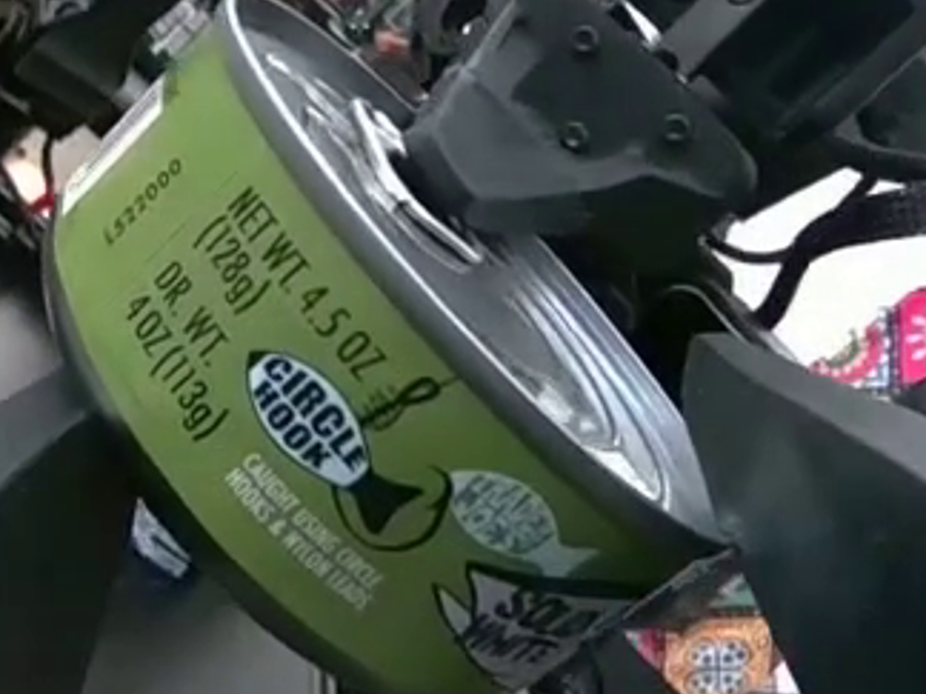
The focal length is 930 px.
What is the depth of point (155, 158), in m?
0.095
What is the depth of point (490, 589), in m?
0.088
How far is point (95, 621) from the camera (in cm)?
8.9
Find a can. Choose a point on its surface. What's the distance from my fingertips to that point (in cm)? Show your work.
Where the fingertips would meet: pixel (423, 376), depth ≈ 11.0 cm
Can: pixel (330, 409), depth ≈ 8.4 cm
Forward = object depth - fingertip depth = 8.4 - 11.0 = -2.6 cm
Right of the fingertips ≈ -1.1 cm
Down from the fingertips ≈ -0.1 cm
Straight-line distance = √(forward² + right² + down²) = √((-2.6)² + (-1.1)² + (-0.1)²) = 2.8 cm
